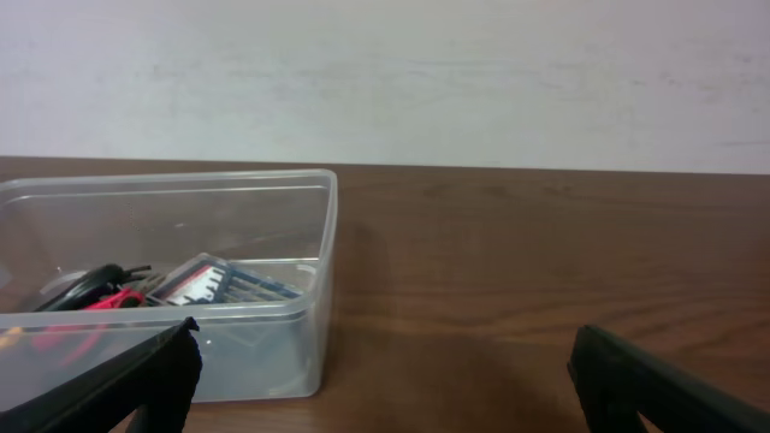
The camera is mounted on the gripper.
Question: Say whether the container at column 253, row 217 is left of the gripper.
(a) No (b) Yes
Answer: b

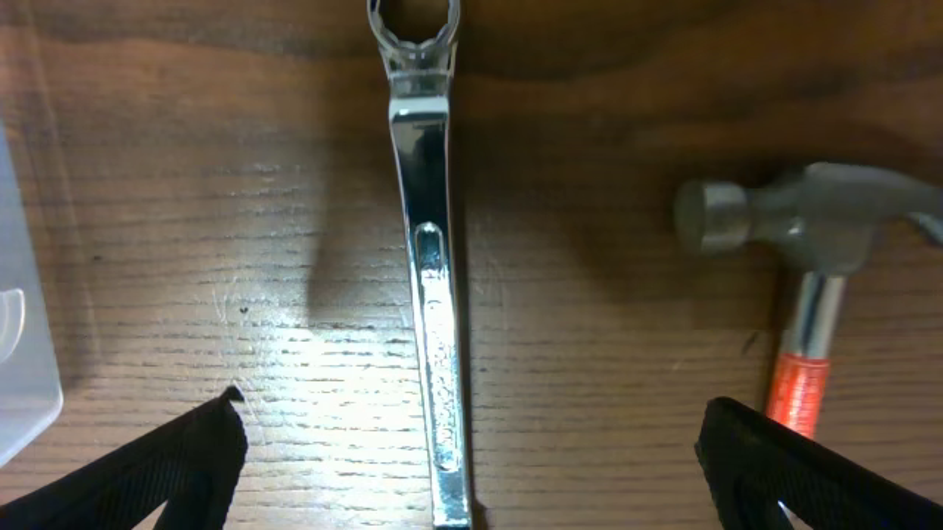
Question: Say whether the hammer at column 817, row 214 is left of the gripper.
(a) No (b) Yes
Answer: a

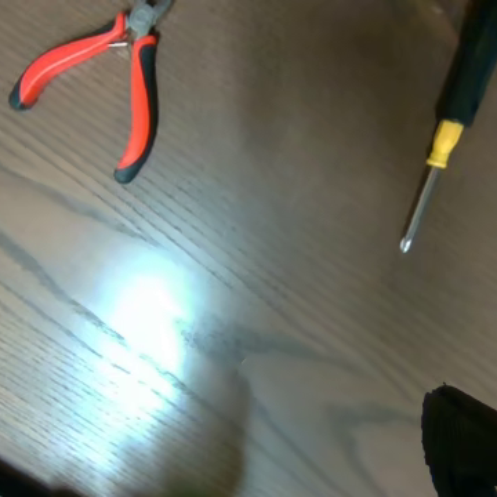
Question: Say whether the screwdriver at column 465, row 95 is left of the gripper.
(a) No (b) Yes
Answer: a

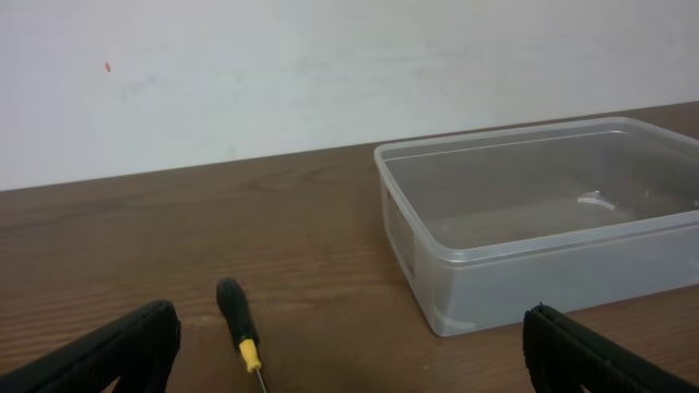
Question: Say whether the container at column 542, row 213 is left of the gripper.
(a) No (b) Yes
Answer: a

